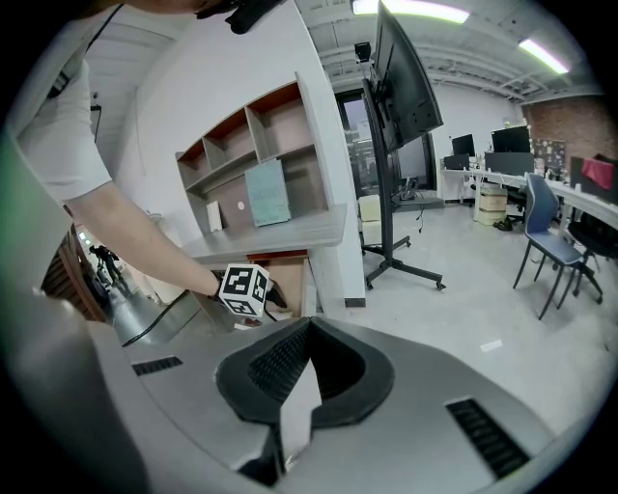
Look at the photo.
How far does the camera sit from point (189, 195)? 30.8 in.
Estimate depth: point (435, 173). 95.3 in.
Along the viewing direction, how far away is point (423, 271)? 37.5 in.
